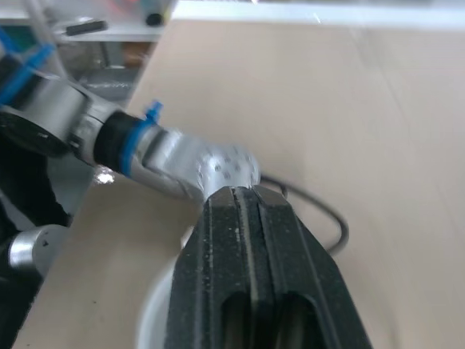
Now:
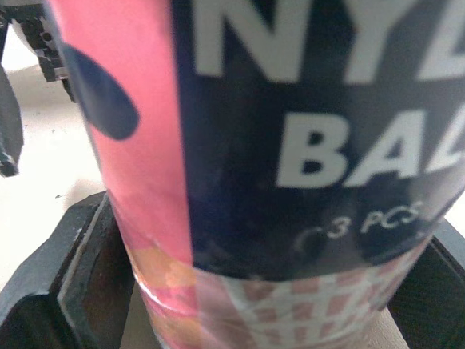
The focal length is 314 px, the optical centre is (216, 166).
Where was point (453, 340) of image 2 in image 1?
out of view
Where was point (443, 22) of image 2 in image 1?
out of view
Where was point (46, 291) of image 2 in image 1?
out of view
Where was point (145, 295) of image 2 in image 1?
out of view
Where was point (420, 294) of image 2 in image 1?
out of view
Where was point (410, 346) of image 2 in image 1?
out of view
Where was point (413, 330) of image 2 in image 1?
out of view
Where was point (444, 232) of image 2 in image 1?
out of view
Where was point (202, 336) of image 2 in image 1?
out of view
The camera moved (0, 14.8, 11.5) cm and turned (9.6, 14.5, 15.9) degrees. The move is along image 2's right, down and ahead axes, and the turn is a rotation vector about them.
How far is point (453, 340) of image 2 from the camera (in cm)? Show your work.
Match in image 1: out of view, so can't triangulate
Depth ≈ 6.0 cm
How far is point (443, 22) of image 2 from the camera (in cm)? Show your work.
Match in image 1: out of view, so can't triangulate
Depth ≈ 3.4 cm
